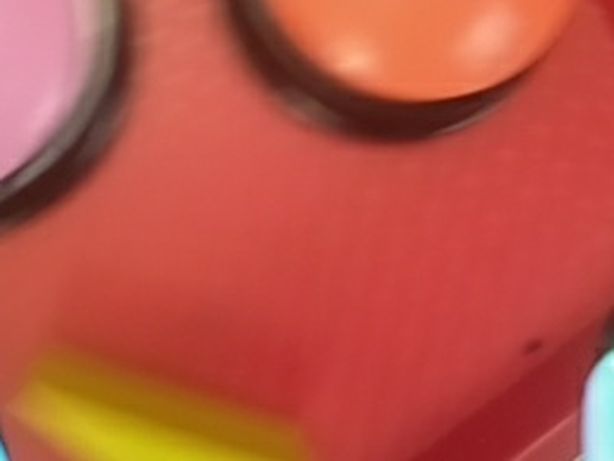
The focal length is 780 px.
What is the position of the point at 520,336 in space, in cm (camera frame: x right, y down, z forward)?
(5.7, 2.8, 21.0)

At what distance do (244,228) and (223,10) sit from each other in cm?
5.4

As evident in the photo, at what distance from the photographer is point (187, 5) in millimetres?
187

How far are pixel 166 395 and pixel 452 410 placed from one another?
74mm

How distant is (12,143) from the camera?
0.152 m

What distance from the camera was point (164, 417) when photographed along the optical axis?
17.6 cm

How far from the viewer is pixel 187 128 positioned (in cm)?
19.0

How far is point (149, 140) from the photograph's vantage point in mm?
188

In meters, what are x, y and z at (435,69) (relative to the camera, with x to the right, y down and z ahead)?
(0.027, -0.033, 0.162)

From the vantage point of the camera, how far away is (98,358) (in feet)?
0.627

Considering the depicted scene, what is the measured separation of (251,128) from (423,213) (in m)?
0.050

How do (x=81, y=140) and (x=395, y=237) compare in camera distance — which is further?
(x=395, y=237)

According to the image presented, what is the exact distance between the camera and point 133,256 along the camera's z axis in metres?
0.190

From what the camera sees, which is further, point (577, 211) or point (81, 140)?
point (577, 211)

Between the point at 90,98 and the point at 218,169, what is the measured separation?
0.040m

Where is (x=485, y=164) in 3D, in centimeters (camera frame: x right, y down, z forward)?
(4.7, -1.7, 20.4)

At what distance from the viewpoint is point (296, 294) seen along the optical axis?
0.651ft

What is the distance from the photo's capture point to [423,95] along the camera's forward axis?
0.163m

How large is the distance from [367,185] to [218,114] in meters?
0.042

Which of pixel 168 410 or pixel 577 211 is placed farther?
pixel 577 211

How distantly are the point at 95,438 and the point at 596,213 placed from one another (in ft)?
0.454
